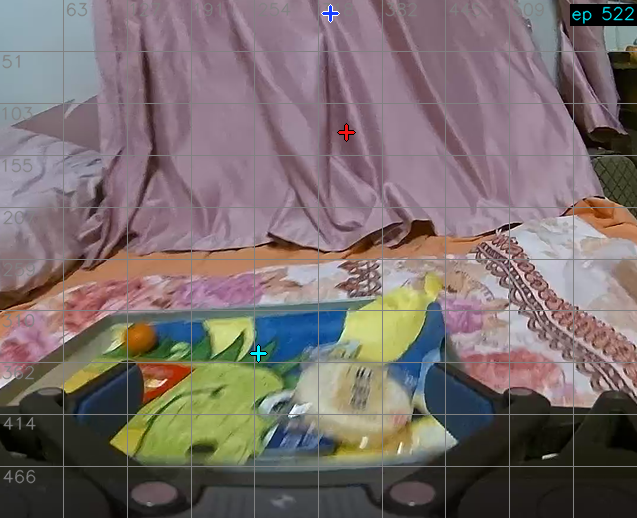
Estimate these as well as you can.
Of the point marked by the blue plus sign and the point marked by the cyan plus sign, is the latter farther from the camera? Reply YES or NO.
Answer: NO.
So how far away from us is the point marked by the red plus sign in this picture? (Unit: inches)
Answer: 33.2 in.
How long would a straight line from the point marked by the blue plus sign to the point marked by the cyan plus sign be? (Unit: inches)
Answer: 28.9 in.
